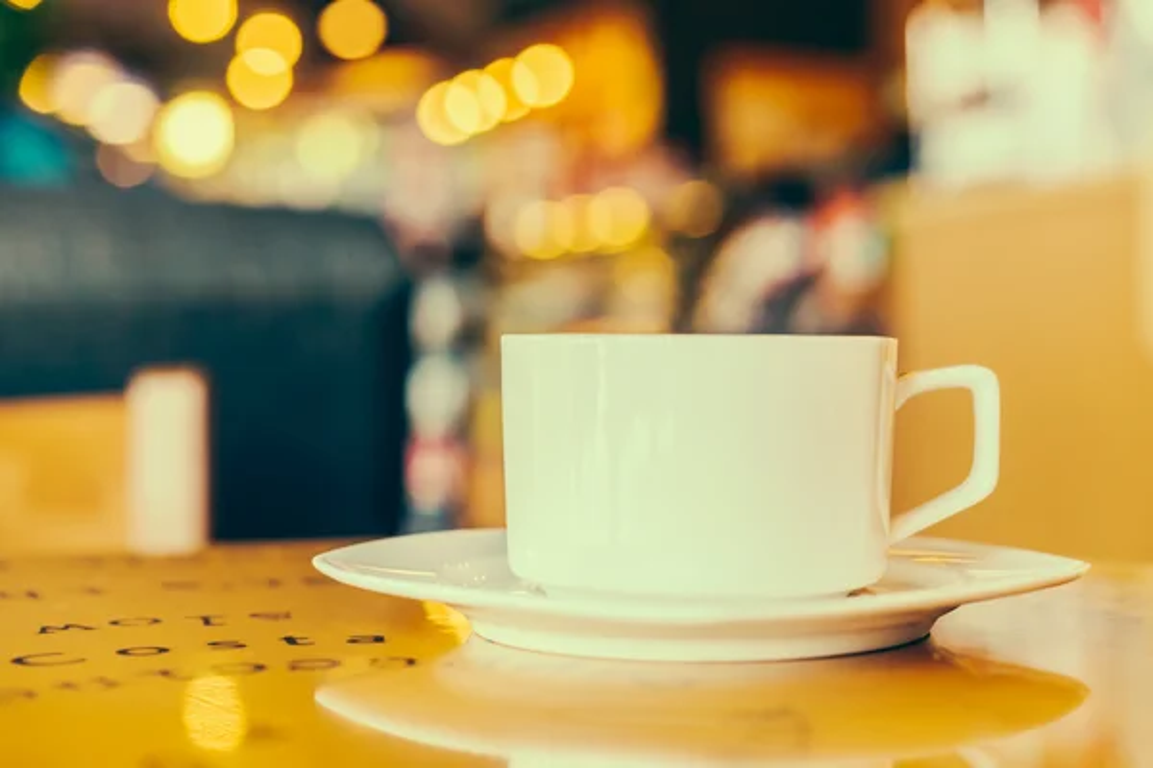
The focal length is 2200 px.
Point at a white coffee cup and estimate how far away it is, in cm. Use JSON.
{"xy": [717, 461], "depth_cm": 43.9}
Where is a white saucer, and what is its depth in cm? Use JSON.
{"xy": [694, 623], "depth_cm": 41.0}
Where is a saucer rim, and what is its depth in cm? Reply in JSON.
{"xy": [711, 609], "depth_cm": 41.6}
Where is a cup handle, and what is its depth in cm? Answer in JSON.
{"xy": [981, 444], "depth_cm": 49.4}
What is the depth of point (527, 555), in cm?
46.2
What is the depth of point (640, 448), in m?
0.442
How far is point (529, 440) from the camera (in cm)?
46.4
